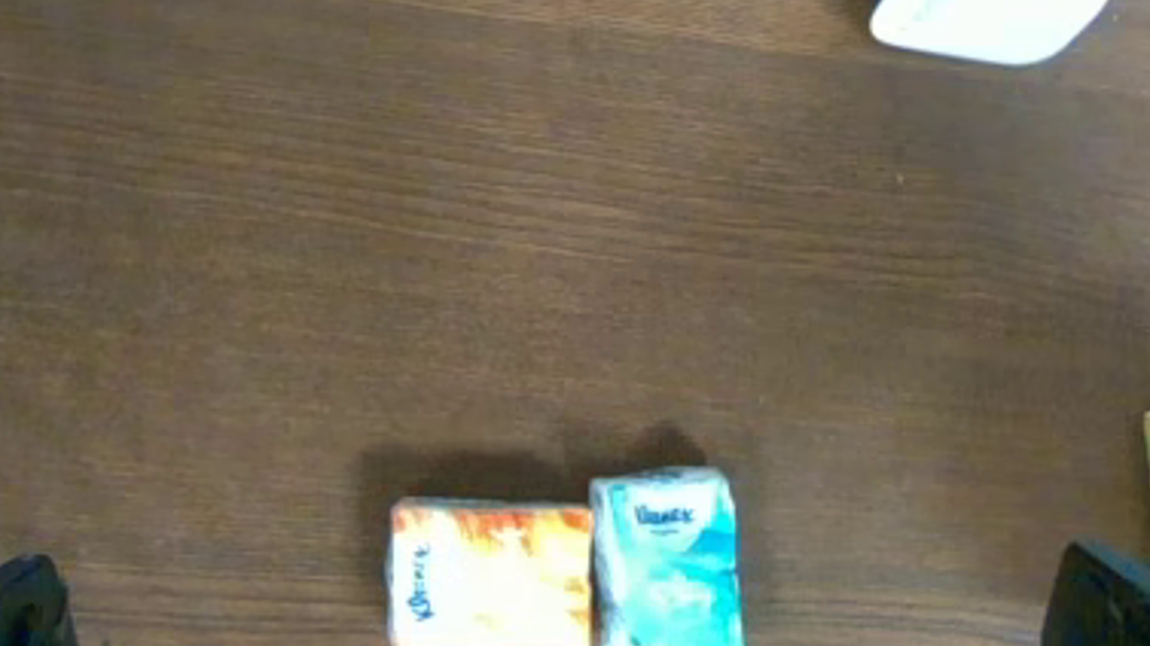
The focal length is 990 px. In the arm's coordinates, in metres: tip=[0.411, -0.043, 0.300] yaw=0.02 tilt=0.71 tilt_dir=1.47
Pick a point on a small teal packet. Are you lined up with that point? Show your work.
Small teal packet: at (663, 513)
Going straight down, the gripper lands at: (491, 532)
Gap right in the picture ≈ 0.064 m
Gap up in the picture ≈ 0.008 m
Picture right, in the arm's axes = (cos(yaw), sin(yaw)) = (cos(0.02), sin(0.02)) = (1.000, 0.020)
Picture up, in the arm's axes = (-sin(yaw), cos(yaw)) = (-0.020, 1.000)
Move = gap right × picture right + gap up × picture up = 0.064 × (1.000, 0.020) + 0.008 × (-0.020, 1.000) = (0.064, 0.009) m
Target = tip + move = (0.411, -0.043) + (0.064, 0.009) = (0.475, -0.034) m
Length of the move = √(0.064² + 0.009²) = 0.065 m
Lined up (within 0.02 m)? 0.065 ≥ 0.02, so no
